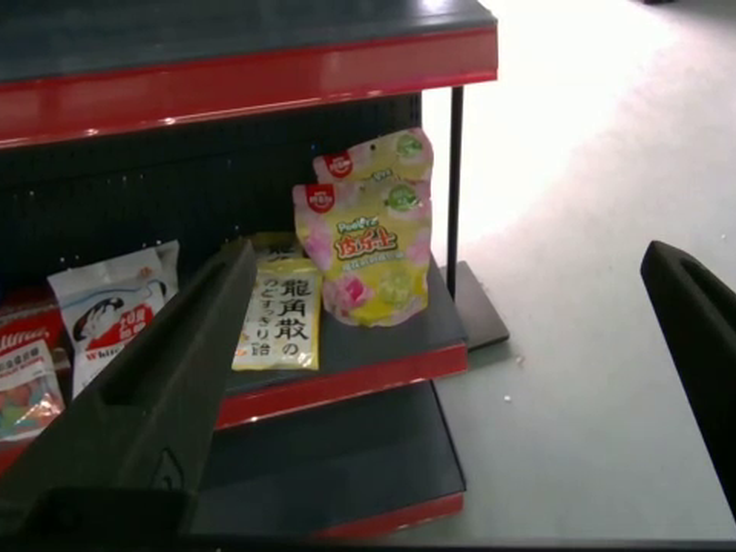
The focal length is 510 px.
would the pink-green bag at [362, 230] be more than 0.07 metres across
[A] No [B] Yes

[B] Yes

Let me know the depth of the white bag at [111, 315].
[A] 1.496 metres [B] 0.690 metres

[B] 0.690 metres

the depth at the yellow candy bag at [284, 315]?
[A] 1.140 metres [B] 0.715 metres

[B] 0.715 metres

